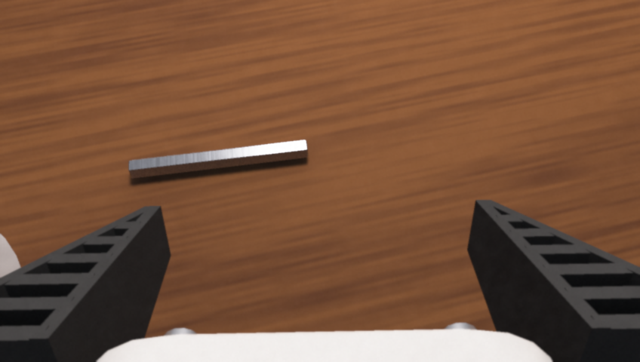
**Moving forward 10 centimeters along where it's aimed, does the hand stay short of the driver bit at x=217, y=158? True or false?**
false

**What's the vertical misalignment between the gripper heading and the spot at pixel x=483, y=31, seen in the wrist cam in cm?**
up: 2.0

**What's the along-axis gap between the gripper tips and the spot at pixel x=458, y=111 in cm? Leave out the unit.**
10.6

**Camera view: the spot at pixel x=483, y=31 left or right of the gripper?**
right

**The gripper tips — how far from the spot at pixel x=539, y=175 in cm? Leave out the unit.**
12.9

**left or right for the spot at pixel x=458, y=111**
right

